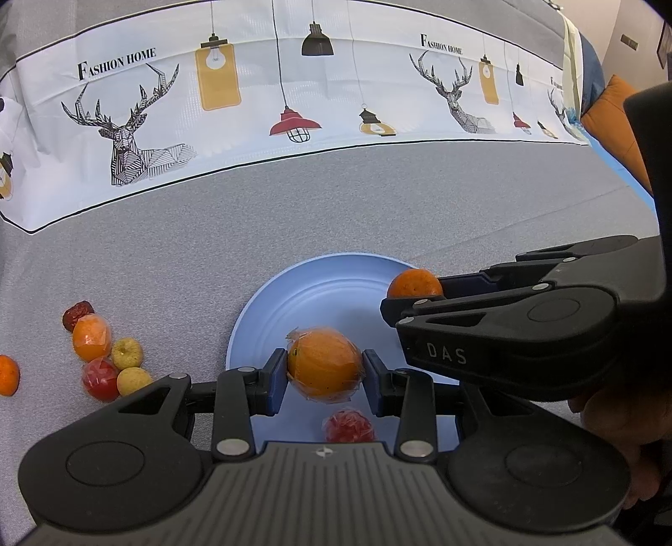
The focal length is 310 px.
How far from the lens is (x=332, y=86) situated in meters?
0.448

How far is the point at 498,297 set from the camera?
113mm

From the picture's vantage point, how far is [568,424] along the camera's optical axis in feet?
0.183

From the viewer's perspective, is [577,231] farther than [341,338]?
Yes

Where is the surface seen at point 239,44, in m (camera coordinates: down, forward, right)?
(-0.366, 0.367, -0.136)

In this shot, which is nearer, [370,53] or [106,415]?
[106,415]

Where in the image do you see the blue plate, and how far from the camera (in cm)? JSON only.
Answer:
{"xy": [320, 290], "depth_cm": 26.2}

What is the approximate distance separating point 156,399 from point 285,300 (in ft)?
0.565

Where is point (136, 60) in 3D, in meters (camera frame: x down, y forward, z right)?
(-0.331, 0.313, -0.285)

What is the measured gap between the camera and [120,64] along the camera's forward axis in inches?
11.89

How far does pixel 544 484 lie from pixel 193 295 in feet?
0.888

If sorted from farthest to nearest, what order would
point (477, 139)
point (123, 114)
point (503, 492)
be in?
point (477, 139) > point (123, 114) > point (503, 492)

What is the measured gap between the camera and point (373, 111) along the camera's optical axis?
0.483 meters

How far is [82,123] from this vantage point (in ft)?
1.031

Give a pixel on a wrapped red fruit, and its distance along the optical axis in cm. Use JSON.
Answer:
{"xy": [348, 426], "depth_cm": 17.9}

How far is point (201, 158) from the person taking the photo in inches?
14.81

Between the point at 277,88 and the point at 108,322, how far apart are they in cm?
40.9

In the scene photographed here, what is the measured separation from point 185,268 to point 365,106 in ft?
1.330

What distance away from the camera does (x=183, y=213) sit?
314 mm
